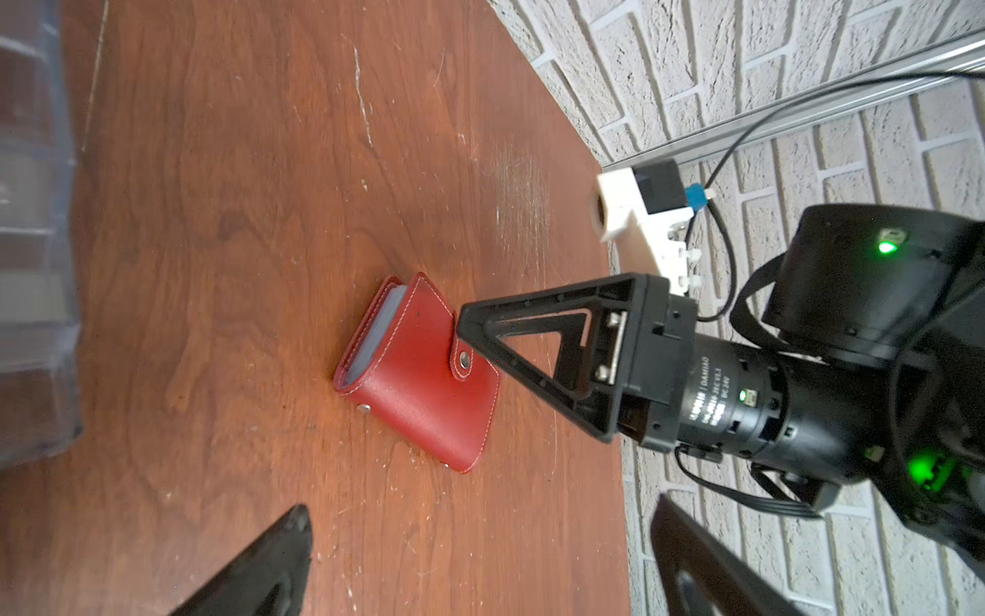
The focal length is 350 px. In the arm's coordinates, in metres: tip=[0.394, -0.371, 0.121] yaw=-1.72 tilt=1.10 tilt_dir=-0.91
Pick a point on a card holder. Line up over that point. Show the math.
Card holder: pixel (415, 377)
Where the gripper would land: (291, 479)
Error right in the image: about 0.045 m
Error up in the image: about 0.043 m
Image right, in the arm's axes = (cos(yaw), sin(yaw)) = (cos(-1.72), sin(-1.72)) = (-0.149, -0.989)
Image up, in the arm's axes = (-sin(yaw), cos(yaw)) = (0.989, -0.149)
Move = error right * image right + error up * image up = 0.045 * (-0.149, -0.989) + 0.043 * (0.989, -0.149) = (0.036, -0.051) m
Target = tip + move = (0.394, -0.371) + (0.036, -0.051) = (0.430, -0.422) m
Distance to move = sqrt(0.036^2 + (-0.051)^2) = 0.062 m
Lined up to begin with (within 0.02 m)? 0.062 >= 0.02, so no
